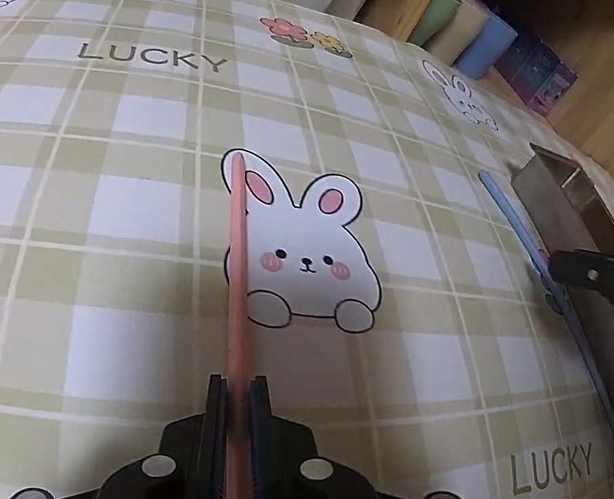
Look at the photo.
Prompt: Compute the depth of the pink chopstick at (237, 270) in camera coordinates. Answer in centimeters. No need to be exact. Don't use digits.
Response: Sixteen centimetres

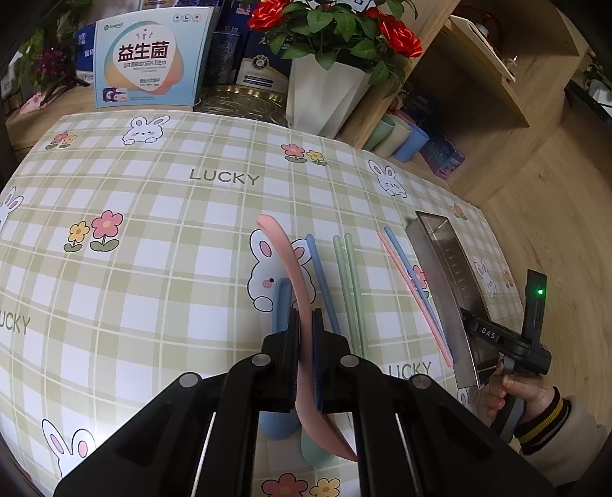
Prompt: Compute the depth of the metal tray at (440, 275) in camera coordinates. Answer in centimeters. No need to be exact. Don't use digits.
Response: Twenty-nine centimetres

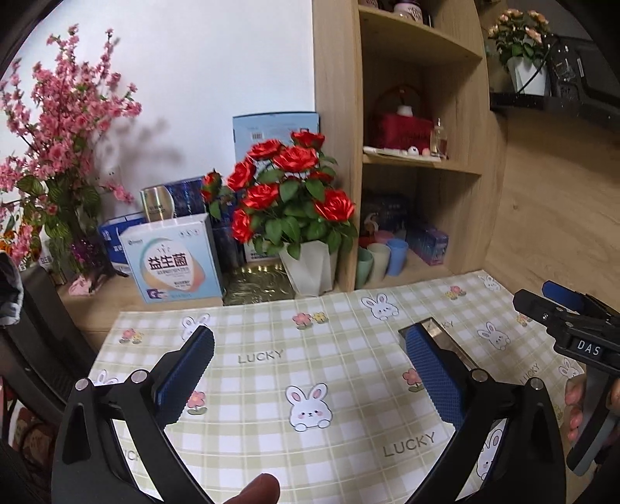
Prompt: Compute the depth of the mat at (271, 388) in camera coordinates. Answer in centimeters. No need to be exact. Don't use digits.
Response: Thirty-eight centimetres

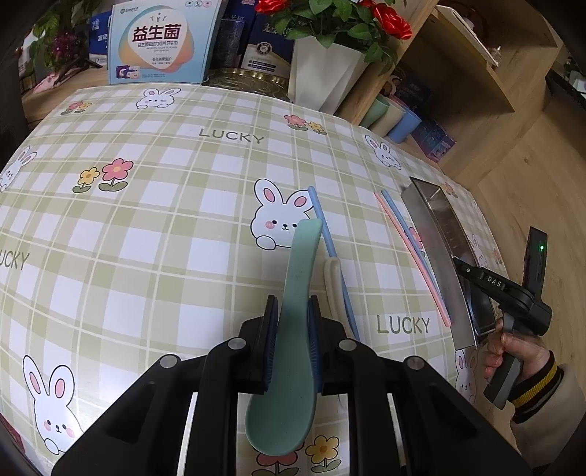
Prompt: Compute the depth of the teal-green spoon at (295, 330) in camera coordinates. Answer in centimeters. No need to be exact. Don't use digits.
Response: Eleven centimetres

